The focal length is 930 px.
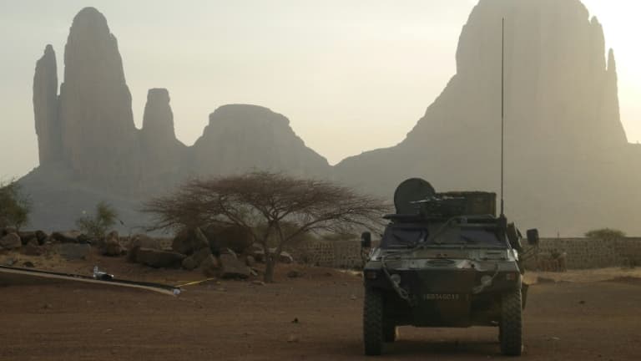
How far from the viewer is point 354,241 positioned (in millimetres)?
53875

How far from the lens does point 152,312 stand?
64.4 feet

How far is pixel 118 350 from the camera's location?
1211 centimetres

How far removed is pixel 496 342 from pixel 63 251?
932 inches

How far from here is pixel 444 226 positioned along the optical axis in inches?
512

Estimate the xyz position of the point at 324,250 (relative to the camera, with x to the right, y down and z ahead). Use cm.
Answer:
(21, 391, 5228)

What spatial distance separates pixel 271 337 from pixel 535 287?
744 inches

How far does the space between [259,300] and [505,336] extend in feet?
45.5

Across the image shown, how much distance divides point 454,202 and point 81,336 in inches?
236

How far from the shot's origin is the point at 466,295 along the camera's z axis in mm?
11297

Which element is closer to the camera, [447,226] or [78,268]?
[447,226]

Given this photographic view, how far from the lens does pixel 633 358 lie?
1132 cm

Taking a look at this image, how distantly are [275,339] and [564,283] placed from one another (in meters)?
21.4

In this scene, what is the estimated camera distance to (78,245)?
3441cm

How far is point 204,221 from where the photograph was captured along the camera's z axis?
36000 millimetres

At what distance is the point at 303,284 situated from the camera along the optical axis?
110ft

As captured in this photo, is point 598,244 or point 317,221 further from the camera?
point 598,244

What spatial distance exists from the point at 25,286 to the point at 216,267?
8.74 metres

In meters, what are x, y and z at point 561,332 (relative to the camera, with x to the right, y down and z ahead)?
(4.00, 2.52, 15.49)

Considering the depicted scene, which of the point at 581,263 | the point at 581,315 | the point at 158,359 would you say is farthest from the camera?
the point at 581,263

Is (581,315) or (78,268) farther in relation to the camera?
(78,268)

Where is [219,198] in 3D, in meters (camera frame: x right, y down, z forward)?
(-3.90, 0.70, 36.19)

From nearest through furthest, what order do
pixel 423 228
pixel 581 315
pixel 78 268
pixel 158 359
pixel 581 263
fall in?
pixel 158 359 → pixel 423 228 → pixel 581 315 → pixel 78 268 → pixel 581 263
